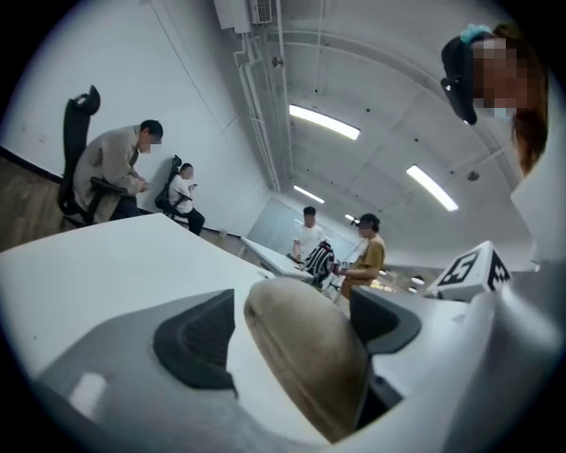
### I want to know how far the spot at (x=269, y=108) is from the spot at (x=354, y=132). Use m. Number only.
2.05

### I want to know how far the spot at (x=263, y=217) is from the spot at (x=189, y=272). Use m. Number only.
5.07

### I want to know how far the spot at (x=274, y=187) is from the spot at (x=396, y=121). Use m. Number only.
4.31

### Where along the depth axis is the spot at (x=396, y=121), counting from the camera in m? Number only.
1.51

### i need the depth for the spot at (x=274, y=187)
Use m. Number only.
5.11

